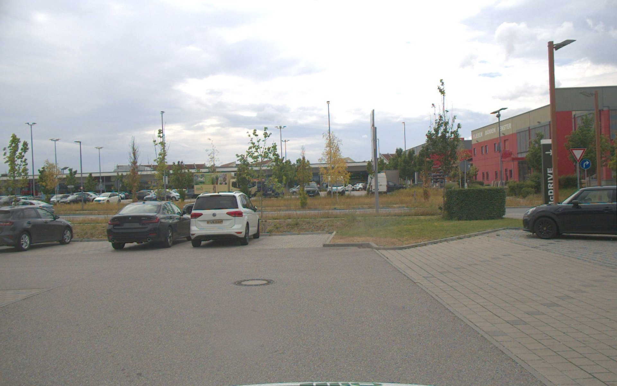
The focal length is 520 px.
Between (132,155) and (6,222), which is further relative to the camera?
(132,155)

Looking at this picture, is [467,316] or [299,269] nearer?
[467,316]

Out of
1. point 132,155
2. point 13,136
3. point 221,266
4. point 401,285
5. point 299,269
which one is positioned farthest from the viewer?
point 132,155

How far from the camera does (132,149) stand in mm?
34228

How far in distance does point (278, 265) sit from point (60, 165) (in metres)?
55.4

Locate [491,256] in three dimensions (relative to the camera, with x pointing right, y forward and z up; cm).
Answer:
(396, 1153, -141)

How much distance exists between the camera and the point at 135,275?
10148 millimetres

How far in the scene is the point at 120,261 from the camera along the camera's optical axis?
42.2 feet

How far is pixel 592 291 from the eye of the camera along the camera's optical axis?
760cm

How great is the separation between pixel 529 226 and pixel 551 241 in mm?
1172

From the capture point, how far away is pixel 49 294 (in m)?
8.26

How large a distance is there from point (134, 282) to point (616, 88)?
220ft

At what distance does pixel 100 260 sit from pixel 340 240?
22.9 feet

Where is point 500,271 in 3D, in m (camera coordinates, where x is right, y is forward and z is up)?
(3.46, 9.60, -1.44)

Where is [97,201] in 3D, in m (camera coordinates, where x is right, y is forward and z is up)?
(-27.69, 66.49, -1.43)

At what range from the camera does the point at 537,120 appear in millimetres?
78689

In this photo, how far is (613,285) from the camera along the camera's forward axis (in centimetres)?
800

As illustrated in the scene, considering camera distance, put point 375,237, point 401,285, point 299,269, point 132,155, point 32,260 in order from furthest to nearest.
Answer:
1. point 132,155
2. point 375,237
3. point 32,260
4. point 299,269
5. point 401,285

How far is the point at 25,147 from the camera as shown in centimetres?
2534

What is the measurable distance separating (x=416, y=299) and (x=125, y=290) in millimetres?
4636

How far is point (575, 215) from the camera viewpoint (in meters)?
14.6

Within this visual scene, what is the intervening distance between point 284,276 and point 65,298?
3604 millimetres

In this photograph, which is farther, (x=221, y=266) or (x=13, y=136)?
(x=13, y=136)
